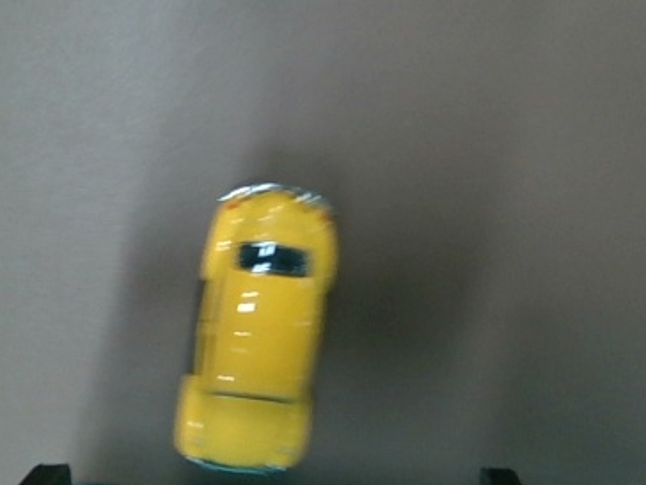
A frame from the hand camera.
Prompt: Before I do anything, I need to know how wide the car is. Reply in plain English.
Response: Roughly 43 mm.

Prompt: How far away does the car sit from the point where this was shot? Reply in plain English.
Response: That's 228 mm.

Prompt: Okay, and how long is the car? Reply in plain English.
Response: It measures roughly 101 mm.

